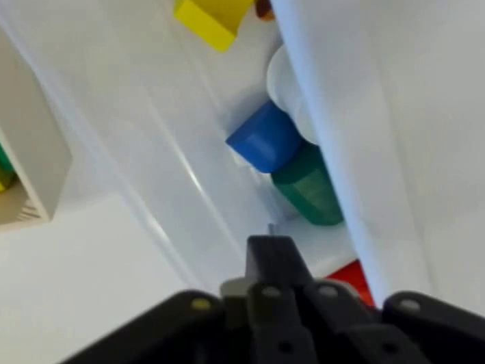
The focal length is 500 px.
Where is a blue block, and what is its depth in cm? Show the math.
Position in the image: (266, 141)
Edges: (247, 160), (289, 118)
Size in the image = sqrt((289 - 247)**2 + (160 - 118)**2) = 59 px
True size ~ 3.3 cm
Distance = focal length * true size / size in the image = 500 * 3.3 / 59 = 28.0 cm
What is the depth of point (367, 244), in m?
0.178
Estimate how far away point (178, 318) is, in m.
0.114
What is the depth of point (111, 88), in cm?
28.4
